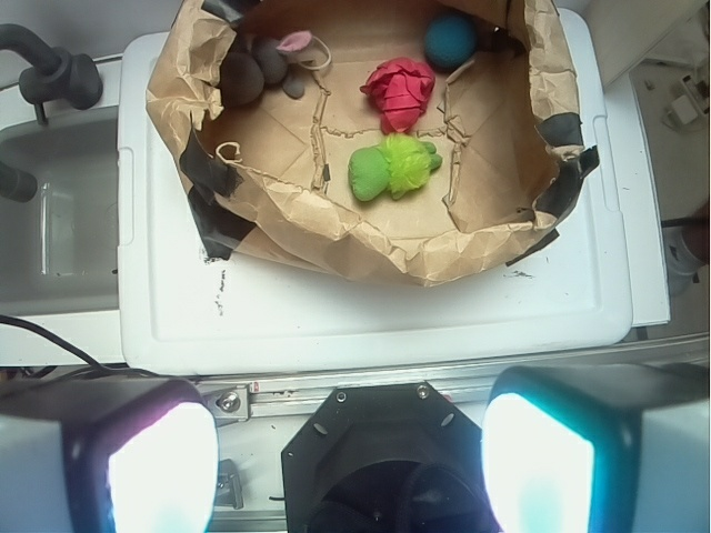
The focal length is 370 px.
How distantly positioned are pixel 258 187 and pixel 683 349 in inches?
14.36

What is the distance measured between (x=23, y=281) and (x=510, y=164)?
1.411ft

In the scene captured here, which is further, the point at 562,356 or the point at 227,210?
the point at 562,356

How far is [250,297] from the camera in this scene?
288mm

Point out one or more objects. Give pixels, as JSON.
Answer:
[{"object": "paper bin", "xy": [367, 250]}]

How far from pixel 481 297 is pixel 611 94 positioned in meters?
0.21

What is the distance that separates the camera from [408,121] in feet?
0.89

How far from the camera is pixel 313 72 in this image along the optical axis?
295mm

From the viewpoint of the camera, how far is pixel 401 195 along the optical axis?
284 mm

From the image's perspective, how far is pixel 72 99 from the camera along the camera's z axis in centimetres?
30.5

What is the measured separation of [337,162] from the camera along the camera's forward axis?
0.960ft

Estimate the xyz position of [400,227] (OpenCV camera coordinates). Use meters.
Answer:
(0.049, -0.035, 0.287)

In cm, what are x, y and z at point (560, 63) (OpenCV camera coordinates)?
(12.0, -11.3, 18.7)

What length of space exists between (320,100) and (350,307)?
169 mm

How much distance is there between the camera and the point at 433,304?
11.11 inches

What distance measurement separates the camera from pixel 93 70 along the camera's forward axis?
0.31 metres

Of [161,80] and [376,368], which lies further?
[376,368]
